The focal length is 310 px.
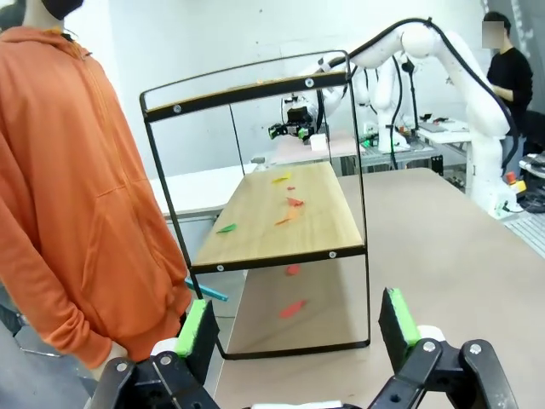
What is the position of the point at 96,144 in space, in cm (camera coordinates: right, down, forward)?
(-30.2, -11.1, 46.2)

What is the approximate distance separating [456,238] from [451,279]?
15.3 centimetres

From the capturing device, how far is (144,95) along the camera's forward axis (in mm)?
284

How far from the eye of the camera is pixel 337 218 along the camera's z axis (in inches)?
15.49

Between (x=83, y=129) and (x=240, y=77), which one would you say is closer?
(x=83, y=129)

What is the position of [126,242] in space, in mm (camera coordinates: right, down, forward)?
(-250, 56, 485)

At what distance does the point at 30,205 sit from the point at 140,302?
250 millimetres

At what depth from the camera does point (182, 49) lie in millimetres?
2817

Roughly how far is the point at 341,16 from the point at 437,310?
3.51m

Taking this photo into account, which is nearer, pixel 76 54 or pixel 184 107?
pixel 184 107

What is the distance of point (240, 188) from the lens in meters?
0.59

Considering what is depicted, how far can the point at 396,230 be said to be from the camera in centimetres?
66.3

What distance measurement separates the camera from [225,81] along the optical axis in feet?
10.59

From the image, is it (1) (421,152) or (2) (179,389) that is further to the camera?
(1) (421,152)

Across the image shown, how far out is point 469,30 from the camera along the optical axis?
2799 millimetres

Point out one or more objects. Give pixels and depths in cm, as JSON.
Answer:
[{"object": "shelf", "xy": [255, 229], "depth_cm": 40.6}]

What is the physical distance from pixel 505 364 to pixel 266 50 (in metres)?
3.55

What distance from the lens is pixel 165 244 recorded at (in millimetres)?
622
